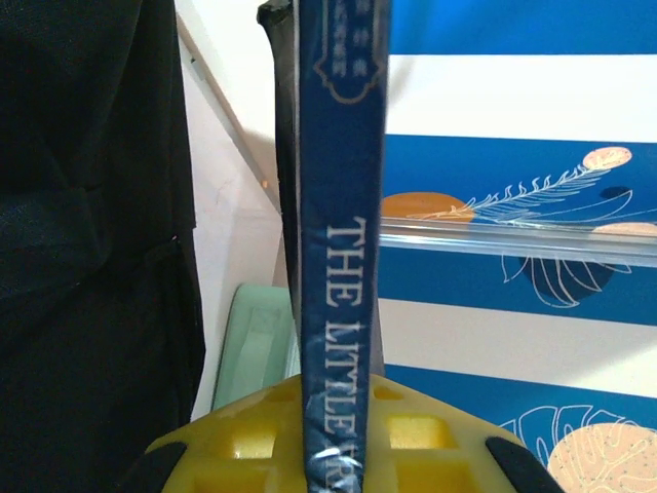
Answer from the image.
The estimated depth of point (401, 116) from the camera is 46 cm.
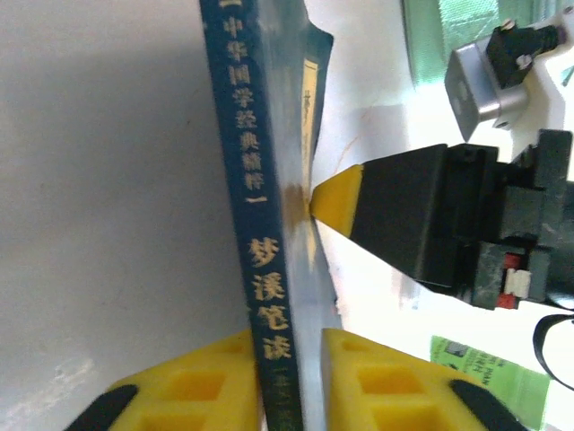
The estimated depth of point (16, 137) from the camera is 10 cm.
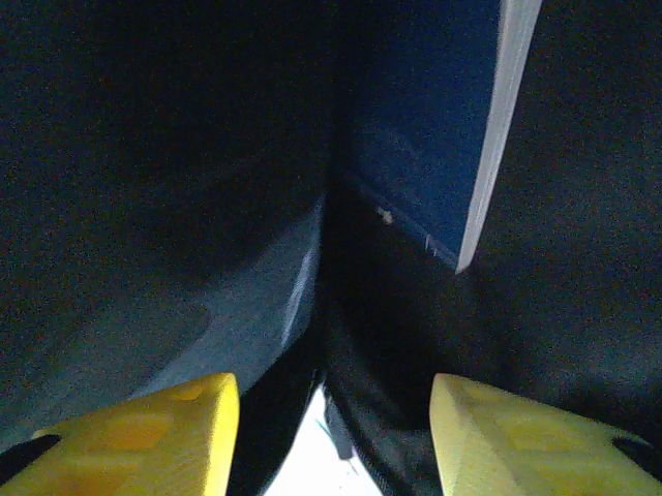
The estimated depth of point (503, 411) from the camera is 7 cm.
